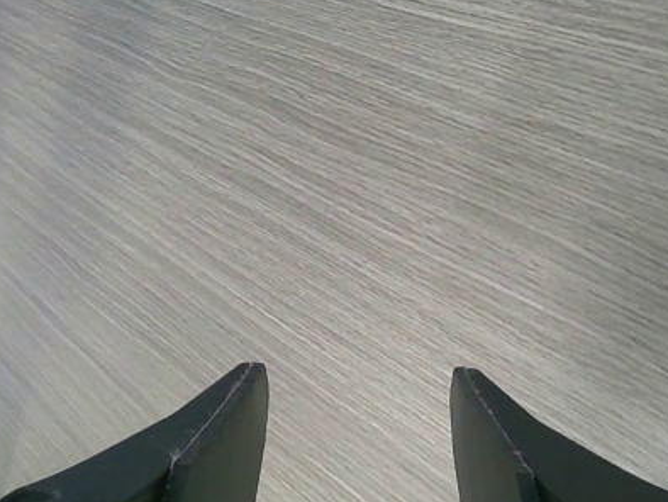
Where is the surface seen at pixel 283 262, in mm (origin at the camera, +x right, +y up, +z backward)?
(-25, -6, -335)

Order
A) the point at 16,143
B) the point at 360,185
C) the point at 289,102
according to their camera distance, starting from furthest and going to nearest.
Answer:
the point at 16,143
the point at 289,102
the point at 360,185

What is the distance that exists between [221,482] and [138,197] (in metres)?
0.334

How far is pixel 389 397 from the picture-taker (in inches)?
11.48

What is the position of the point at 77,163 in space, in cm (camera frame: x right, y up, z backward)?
(-17.2, 5.8, -45.8)

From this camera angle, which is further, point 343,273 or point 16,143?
point 16,143

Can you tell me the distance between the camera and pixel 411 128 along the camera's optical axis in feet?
0.945

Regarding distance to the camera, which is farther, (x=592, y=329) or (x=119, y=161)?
(x=119, y=161)

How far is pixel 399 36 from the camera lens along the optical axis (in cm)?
29.3

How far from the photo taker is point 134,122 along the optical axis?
16.40 inches

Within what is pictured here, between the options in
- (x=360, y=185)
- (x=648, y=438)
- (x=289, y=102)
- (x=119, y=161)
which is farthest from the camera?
(x=119, y=161)

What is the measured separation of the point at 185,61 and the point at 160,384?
187 mm

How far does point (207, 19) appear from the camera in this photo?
0.375m

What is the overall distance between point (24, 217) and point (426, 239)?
349 millimetres

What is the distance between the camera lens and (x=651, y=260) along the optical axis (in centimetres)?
22.3

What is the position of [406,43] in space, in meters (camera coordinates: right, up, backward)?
(0.031, 0.089, -0.291)

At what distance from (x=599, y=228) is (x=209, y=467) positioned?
0.185m

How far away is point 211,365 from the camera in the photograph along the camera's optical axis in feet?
1.210

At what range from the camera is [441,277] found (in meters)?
0.277

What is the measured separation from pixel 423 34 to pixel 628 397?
0.168 metres

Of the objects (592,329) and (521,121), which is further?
(521,121)

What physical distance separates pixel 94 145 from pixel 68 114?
3.9 cm

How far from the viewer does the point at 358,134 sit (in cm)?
30.6
